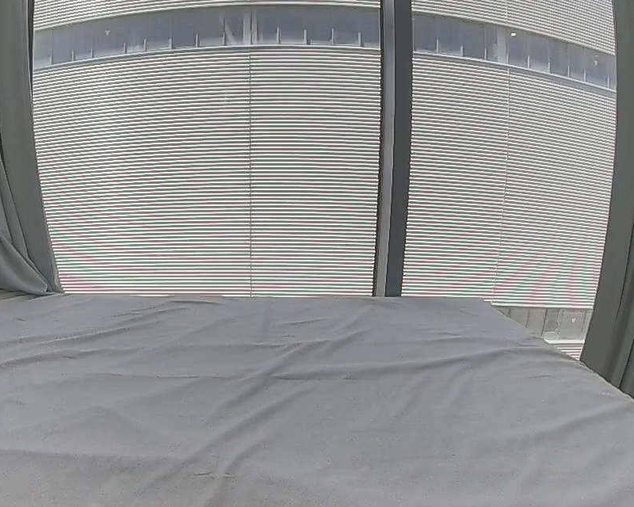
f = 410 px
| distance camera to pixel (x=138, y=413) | 607 mm |
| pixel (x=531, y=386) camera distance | 790 mm |
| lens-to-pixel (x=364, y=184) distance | 1592 mm |
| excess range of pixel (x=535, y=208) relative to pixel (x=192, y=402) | 905 mm |
